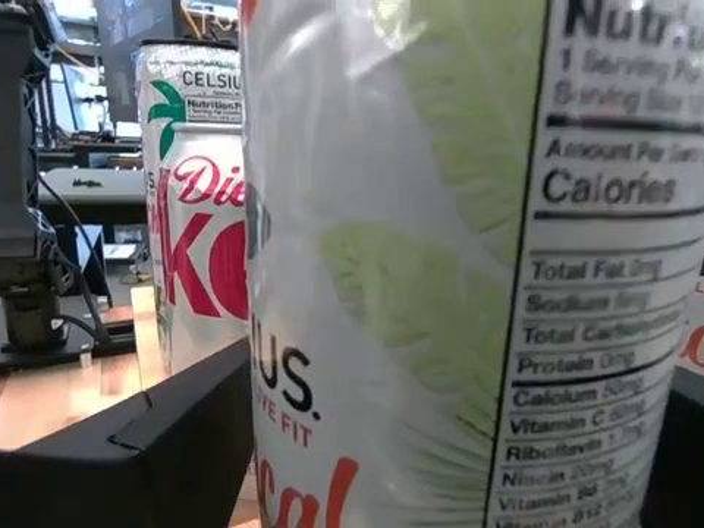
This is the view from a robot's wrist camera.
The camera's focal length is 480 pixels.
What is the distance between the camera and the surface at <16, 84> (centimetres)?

Approx. 56.2 centimetres.

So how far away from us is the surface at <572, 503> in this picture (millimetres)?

Approx. 60 millimetres.

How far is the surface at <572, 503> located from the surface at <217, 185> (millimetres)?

Approx. 109 millimetres.

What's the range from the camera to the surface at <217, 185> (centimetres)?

Approx. 13.0 centimetres.

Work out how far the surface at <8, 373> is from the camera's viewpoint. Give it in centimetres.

Approx. 57.2 centimetres.

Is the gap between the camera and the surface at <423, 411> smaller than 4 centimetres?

Nope.

